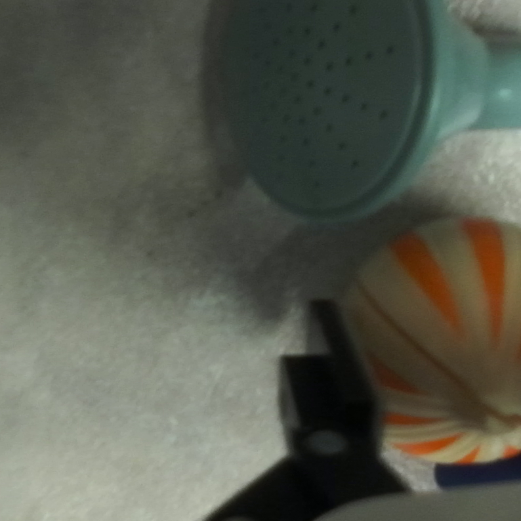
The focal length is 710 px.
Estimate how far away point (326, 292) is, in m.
0.169
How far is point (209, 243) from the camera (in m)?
0.164
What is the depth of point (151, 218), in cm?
16.1
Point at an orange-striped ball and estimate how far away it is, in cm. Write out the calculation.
Pixel: (471, 317)
Edge pixels: (441, 220), (513, 454)
Size in pixels = √((513 − 441)² + (454 − 220)²) = 245 px
Physical size ≈ 4.5 cm
Distance = focal length × physical size / size in pixels = 710 × 4.5 / 245 = 13.0 cm
